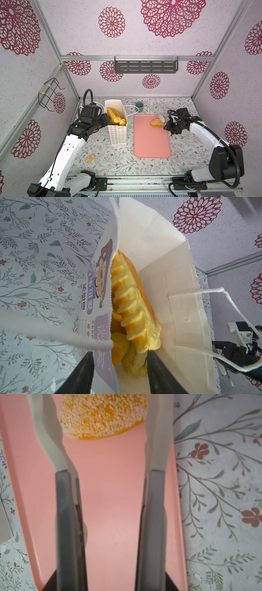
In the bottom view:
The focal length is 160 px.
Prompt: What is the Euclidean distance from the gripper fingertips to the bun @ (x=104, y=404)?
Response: 113 millimeters.

